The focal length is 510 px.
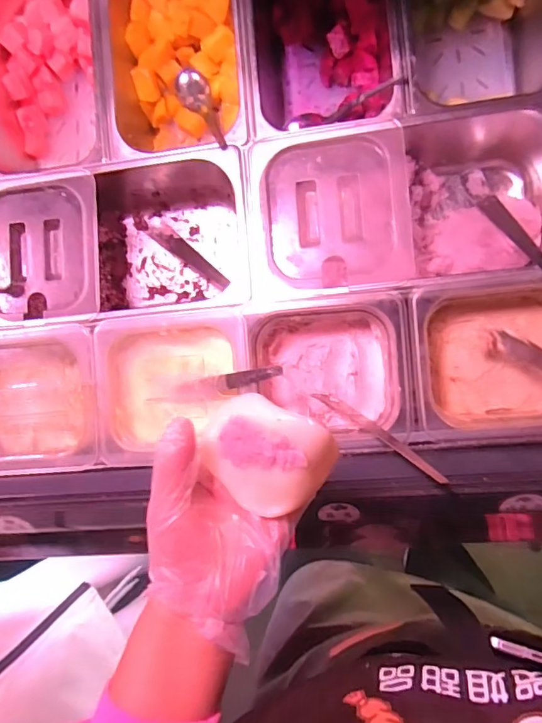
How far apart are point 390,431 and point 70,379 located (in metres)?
0.354

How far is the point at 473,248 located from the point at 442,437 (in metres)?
0.215

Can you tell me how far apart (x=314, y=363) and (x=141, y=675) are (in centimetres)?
34.4

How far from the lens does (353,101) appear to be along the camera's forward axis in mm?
569

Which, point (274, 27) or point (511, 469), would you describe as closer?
point (511, 469)

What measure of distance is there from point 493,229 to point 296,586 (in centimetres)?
52.1

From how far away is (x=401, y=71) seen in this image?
51.9cm

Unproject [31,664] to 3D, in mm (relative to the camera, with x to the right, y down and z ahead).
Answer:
(-275, 348, 580)

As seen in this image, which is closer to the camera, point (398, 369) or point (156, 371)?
point (398, 369)

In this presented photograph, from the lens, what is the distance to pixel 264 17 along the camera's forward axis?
0.613 meters

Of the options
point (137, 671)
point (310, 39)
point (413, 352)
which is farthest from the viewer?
point (310, 39)

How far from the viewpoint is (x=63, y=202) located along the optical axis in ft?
1.918

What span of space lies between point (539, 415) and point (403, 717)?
0.351m

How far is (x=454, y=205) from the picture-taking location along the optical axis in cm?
59.1

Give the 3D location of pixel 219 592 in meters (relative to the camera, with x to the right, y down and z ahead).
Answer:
(-0.034, 0.151, 0.331)

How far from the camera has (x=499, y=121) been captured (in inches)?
22.21

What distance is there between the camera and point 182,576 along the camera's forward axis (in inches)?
12.96

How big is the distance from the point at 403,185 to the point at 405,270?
3.38 inches

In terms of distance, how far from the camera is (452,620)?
0.392 m

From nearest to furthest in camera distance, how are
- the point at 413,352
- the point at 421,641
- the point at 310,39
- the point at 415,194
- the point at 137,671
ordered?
1. the point at 137,671
2. the point at 421,641
3. the point at 413,352
4. the point at 415,194
5. the point at 310,39

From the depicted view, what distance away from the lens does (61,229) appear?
0.587 metres

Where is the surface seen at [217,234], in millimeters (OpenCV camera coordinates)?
(-68, -164, 651)

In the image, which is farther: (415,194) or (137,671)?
(415,194)
